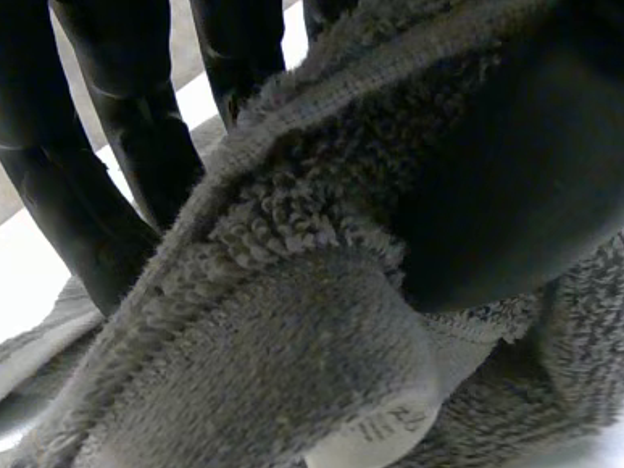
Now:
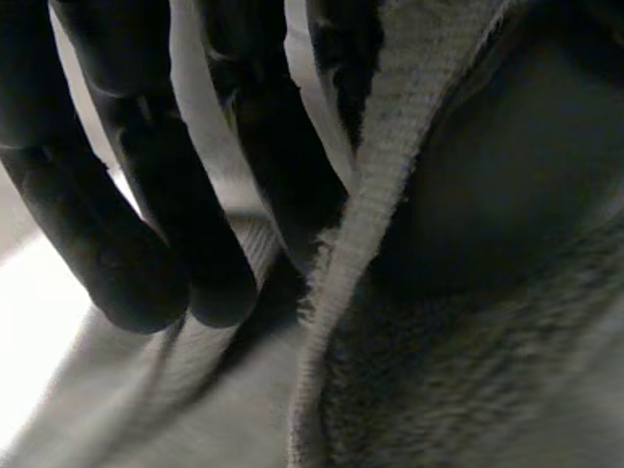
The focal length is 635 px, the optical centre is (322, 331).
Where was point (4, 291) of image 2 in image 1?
[16, 240]
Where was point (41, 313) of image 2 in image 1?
[52, 262]
